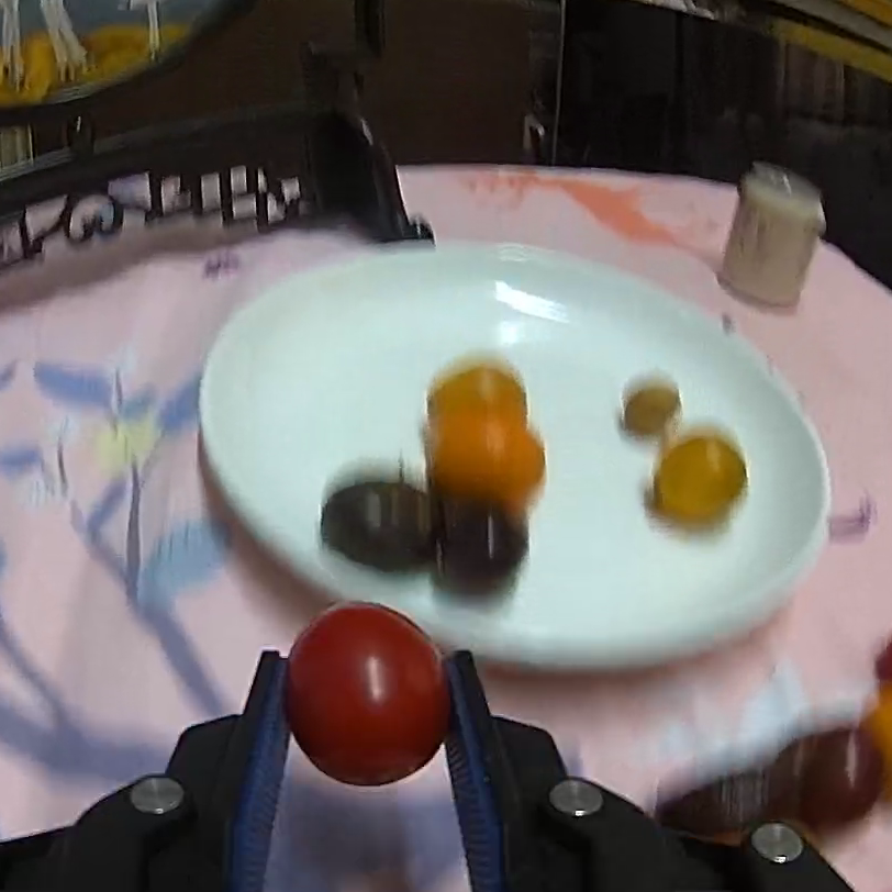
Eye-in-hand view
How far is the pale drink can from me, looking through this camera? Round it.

37 cm

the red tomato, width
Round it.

3 cm

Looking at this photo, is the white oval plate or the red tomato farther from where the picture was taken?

the white oval plate

